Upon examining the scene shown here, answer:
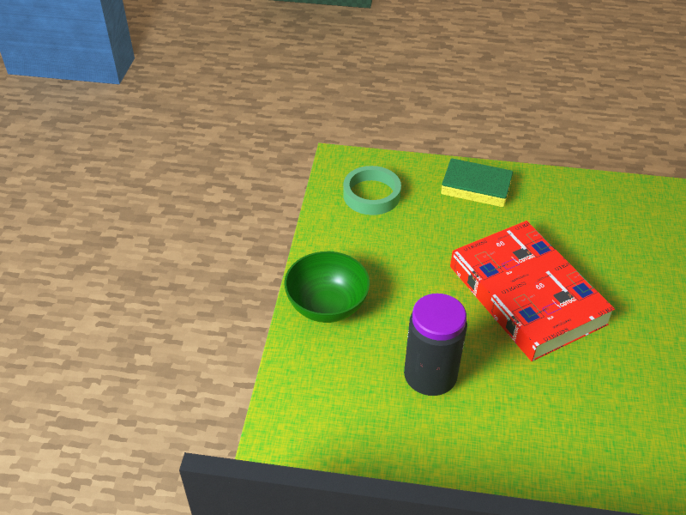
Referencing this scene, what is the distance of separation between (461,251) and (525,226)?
0.12 metres

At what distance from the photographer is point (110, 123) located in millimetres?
2812

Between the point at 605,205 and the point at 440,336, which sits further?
the point at 605,205

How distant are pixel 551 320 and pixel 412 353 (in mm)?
226

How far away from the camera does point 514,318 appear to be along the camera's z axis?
112.3 centimetres

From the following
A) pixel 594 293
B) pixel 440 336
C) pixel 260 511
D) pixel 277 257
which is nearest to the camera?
pixel 260 511

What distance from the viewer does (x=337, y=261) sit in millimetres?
1195

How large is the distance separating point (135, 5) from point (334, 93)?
104.7cm

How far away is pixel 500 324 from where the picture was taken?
1.16 metres

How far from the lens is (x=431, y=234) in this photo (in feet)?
4.22

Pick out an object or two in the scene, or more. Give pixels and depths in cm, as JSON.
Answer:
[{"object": "sponge", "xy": [477, 182], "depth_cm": 133.7}, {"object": "book", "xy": [531, 289], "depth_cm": 116.1}]

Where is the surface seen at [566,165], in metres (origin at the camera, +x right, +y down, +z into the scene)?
(0.746, -0.308, 2.674)

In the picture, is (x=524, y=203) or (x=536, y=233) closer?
(x=536, y=233)

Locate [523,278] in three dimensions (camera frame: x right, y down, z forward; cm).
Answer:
(26.5, 3.1, 117.5)

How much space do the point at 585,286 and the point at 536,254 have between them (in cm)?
8.8

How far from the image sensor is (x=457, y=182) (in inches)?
52.62

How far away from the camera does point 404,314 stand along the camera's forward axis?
117.3cm

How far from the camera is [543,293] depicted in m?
1.16
